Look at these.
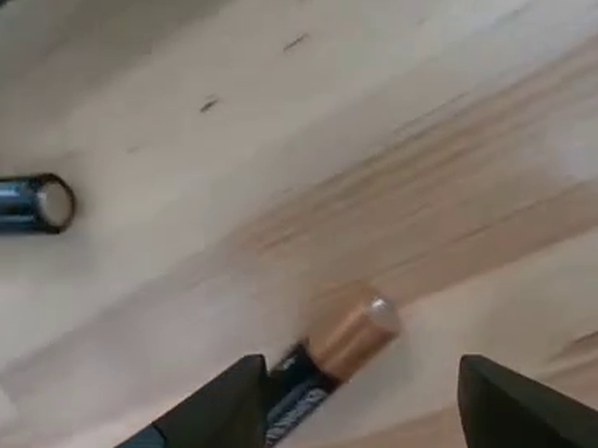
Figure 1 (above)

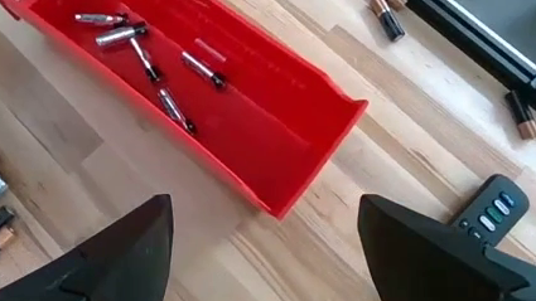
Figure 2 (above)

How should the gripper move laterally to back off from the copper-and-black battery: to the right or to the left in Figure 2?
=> right
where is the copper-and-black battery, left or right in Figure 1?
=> left
